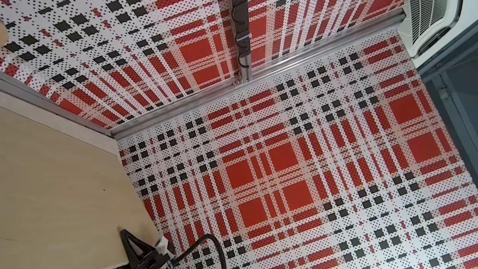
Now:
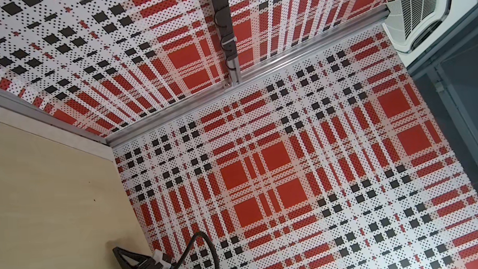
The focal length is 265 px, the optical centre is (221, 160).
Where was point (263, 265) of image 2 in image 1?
[265, 266]
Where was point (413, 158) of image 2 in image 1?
[423, 166]
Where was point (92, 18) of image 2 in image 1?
[106, 7]
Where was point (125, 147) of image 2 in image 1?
[129, 140]
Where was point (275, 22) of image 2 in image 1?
[290, 20]
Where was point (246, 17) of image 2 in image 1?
[263, 13]
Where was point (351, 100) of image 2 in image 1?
[362, 104]
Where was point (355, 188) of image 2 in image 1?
[362, 193]
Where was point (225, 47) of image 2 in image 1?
[239, 44]
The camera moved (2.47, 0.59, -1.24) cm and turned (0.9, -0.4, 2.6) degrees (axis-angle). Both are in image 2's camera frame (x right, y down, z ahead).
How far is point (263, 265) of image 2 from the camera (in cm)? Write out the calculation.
Same point in image 1: (265, 266)
Lens distortion: small, but non-square pixels can throw off triangulation
Depth by eye ≈ 76.7 cm
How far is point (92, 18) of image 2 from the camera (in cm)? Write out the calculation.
Same point in image 1: (106, 7)
Lens distortion: small, but non-square pixels can throw off triangulation
Depth by eye ≈ 47.6 cm
